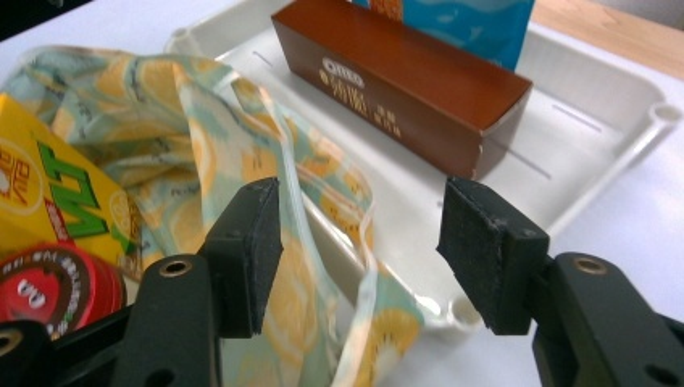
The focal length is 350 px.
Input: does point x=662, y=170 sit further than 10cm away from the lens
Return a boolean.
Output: True
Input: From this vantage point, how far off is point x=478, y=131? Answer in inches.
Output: 7.1
